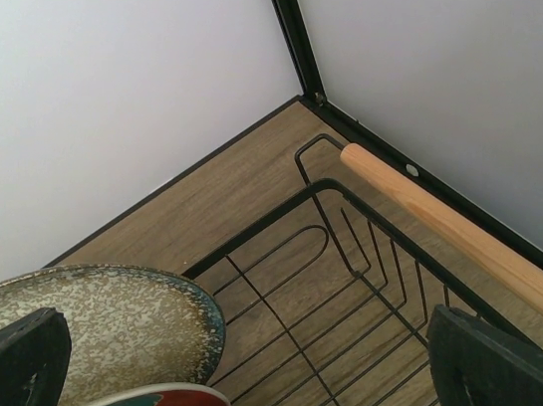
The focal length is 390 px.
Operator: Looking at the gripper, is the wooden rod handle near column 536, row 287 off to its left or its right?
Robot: Right.
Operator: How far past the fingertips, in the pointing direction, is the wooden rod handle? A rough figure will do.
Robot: 84 millimeters.
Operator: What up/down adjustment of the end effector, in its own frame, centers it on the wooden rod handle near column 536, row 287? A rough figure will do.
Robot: 53 millimeters down.
